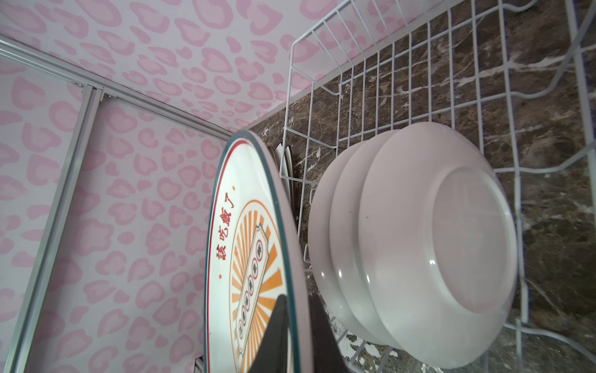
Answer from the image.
Which is the more faraway one, the point at (481, 171) or the point at (183, 146)? Answer: point at (183, 146)
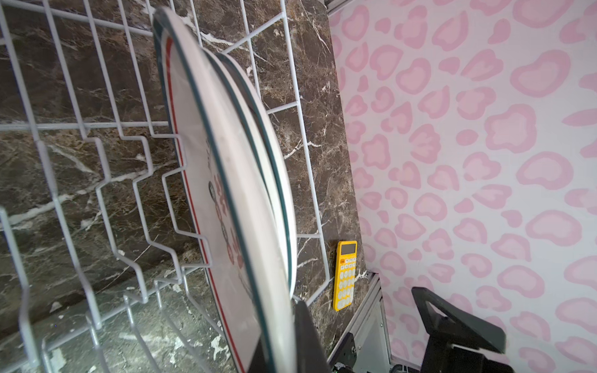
Which is the more faraway one, the point at (527, 11) or the point at (284, 371)? Answer: point at (527, 11)
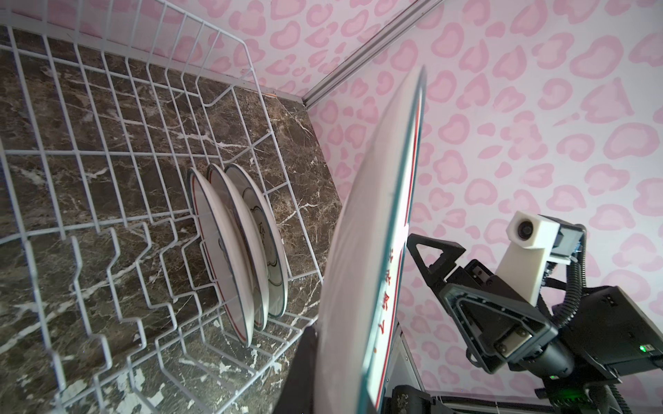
Which is the more faraway one, the point at (535, 159) or the point at (48, 229)? Answer: point at (535, 159)
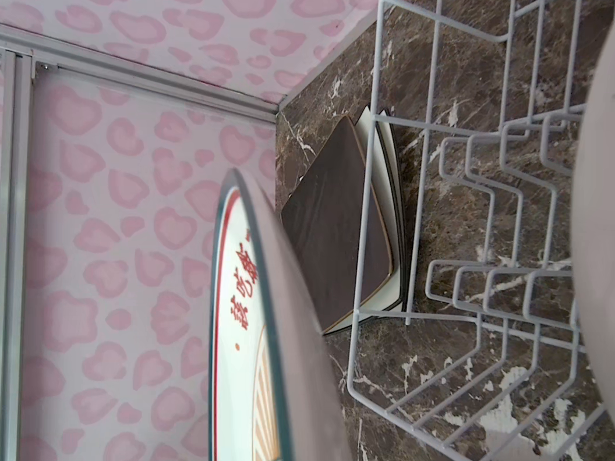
Which is the more faraway one, the point at (575, 42) or the point at (451, 424)? Answer: point at (451, 424)
